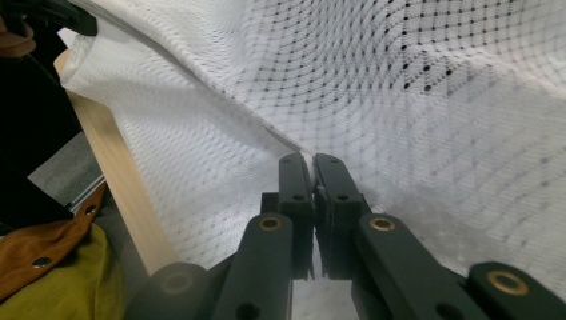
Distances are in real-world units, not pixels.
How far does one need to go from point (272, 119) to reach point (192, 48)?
0.09 metres

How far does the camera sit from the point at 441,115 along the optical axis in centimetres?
13.3

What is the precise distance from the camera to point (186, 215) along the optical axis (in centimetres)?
15.9

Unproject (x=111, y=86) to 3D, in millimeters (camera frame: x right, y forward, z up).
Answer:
(-140, 237, 61)

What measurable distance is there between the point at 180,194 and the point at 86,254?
23.4cm

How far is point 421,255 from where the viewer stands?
2.30 inches

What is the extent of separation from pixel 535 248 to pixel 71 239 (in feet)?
1.30

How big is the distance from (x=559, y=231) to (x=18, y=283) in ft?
1.23

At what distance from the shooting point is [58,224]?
391 mm

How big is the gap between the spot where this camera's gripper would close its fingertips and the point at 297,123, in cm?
5.3

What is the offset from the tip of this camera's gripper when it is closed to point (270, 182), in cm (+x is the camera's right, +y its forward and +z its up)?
(-1.5, 3.8, -0.5)

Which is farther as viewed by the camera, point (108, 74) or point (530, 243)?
point (108, 74)

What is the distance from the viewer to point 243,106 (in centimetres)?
16.6

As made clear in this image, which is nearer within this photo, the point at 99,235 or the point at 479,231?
the point at 479,231

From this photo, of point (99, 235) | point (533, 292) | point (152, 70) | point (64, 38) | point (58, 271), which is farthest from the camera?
point (64, 38)

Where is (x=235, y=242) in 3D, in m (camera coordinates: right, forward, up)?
(-0.022, 0.135, -0.038)

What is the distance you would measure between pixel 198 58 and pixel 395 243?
175 mm

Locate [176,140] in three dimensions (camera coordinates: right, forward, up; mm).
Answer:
(-69, 190, 12)

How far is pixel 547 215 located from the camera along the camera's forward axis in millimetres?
90

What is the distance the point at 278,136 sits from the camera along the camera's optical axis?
15.7 cm

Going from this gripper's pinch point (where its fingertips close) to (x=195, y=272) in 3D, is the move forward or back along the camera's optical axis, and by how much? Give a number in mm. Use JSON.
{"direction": "back", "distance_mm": 56}

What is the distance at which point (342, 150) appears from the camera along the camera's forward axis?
143 millimetres

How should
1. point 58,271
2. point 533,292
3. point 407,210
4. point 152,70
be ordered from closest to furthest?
point 533,292, point 407,210, point 152,70, point 58,271

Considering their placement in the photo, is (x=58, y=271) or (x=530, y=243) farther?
(x=58, y=271)

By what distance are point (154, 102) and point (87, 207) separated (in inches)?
9.68

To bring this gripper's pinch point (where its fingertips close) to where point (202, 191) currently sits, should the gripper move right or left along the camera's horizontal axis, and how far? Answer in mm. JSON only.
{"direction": "left", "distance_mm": 54}

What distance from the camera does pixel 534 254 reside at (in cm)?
9.0
